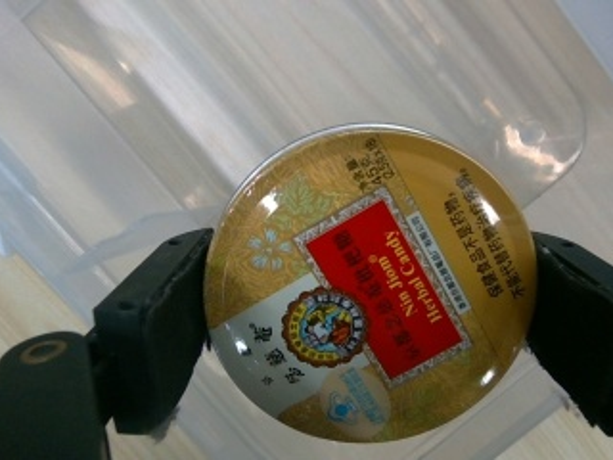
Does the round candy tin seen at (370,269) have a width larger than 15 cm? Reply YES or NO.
NO
